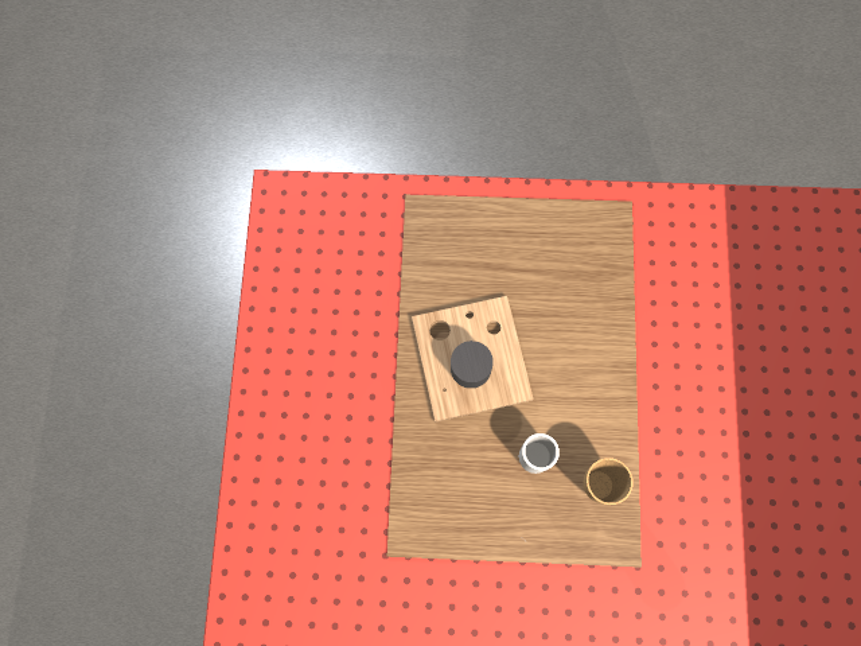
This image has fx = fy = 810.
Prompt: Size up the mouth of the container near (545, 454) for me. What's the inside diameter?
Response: Approx. 3.2 cm

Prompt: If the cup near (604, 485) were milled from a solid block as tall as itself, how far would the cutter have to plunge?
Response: Approx. 6.0 cm

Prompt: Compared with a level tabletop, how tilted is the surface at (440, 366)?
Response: Approx. 0°

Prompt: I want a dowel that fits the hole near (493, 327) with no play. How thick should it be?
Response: Approx. 1.6 cm

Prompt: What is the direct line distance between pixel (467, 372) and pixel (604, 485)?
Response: Approx. 19.0 cm

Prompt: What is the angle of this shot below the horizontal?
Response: Approx. 75°

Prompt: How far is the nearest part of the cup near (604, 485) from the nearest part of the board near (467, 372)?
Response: Approx. 9.5 cm

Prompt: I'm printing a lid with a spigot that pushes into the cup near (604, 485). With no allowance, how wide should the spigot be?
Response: Approx. 4.2 cm

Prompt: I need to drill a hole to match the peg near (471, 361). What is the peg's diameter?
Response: Approx. 4.5 cm

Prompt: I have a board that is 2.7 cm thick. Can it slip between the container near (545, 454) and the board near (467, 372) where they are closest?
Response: Yes

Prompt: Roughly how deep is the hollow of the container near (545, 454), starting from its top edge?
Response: Approx. 4.9 cm

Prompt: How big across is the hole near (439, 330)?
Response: Approx. 2.4 cm

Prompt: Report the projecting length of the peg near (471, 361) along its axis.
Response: Approx. 3.6 cm

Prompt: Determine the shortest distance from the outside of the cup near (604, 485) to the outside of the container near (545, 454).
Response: Approx. 3.2 cm

